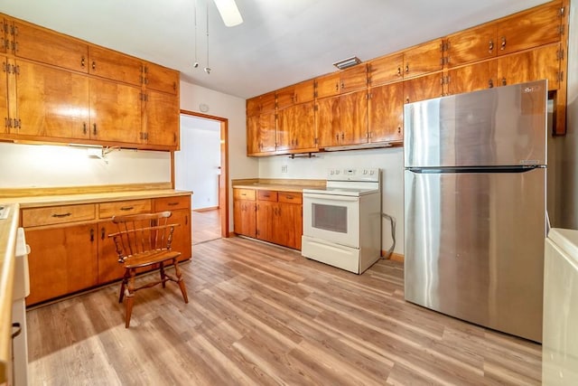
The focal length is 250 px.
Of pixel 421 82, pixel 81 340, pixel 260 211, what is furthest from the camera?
pixel 260 211

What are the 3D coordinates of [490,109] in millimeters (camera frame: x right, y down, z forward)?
(1416, -583, 1756)

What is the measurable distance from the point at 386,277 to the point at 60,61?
3898 mm

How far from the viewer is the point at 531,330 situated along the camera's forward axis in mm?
1676

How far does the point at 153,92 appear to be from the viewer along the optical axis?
3.03 meters

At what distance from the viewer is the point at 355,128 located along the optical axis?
314 cm

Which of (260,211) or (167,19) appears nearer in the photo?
(167,19)

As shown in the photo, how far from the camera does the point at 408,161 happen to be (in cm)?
212

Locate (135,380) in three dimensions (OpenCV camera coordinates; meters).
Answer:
(-0.86, 1.04, 1.40)

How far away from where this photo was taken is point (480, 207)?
5.98 ft

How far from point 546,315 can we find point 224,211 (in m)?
3.92

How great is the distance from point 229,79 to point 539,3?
3223 millimetres

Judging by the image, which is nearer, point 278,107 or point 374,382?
point 374,382

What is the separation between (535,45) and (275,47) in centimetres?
228

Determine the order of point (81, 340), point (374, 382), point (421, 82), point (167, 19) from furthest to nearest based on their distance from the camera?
1. point (421, 82)
2. point (167, 19)
3. point (81, 340)
4. point (374, 382)

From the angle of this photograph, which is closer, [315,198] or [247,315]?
[247,315]

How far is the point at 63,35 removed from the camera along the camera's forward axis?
93.9 inches

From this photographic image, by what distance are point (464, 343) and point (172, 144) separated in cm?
351

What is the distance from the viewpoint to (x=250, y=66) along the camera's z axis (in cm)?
310

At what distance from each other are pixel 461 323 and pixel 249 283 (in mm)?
1844

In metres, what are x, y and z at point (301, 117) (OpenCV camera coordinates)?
(0.18, -1.12, 3.71)

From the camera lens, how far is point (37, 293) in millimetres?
2068

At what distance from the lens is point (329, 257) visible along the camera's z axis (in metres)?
3.04
